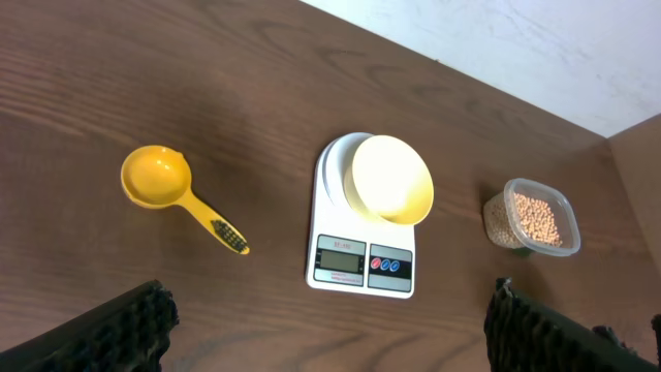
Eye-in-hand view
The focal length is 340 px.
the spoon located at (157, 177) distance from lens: 14.0 inches
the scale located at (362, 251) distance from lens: 16.6 inches
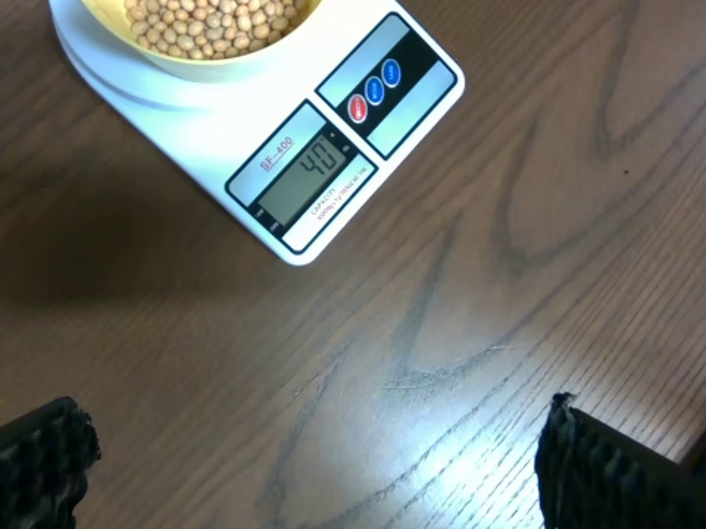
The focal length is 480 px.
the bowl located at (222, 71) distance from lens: 8.7 inches
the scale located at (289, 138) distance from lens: 10.2 inches
